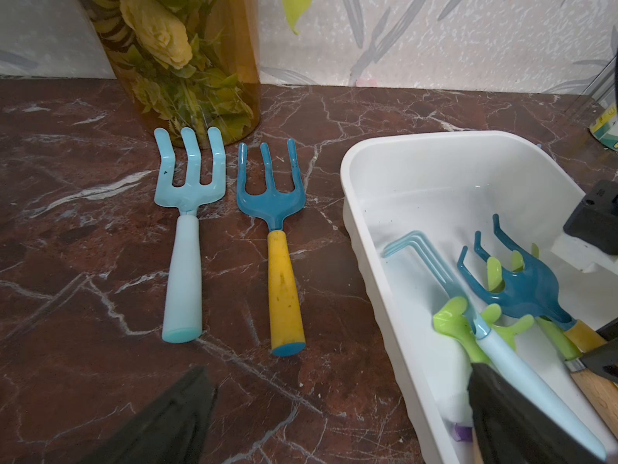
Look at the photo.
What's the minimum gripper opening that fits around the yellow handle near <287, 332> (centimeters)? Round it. I'd put it at 2 centimeters.
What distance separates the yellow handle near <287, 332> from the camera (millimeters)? It's 193 millimeters away.
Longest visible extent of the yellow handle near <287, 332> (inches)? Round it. 4 inches end to end.
